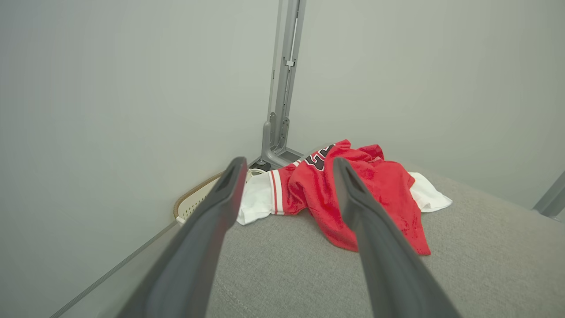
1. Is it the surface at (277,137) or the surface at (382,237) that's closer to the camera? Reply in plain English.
Of the surface at (277,137) and the surface at (382,237), nearest the camera position is the surface at (382,237).
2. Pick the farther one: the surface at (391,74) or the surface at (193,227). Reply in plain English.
When the surface at (391,74) and the surface at (193,227) are compared by camera distance, the farther is the surface at (391,74).
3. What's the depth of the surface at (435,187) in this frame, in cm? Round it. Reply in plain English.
From where the picture was taken, the surface at (435,187) is about 45 cm away.
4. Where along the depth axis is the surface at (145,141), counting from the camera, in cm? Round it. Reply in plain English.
The image puts the surface at (145,141) at a depth of 47 cm.
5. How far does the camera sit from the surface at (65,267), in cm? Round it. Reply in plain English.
By my estimate, the surface at (65,267) is 39 cm from the camera.
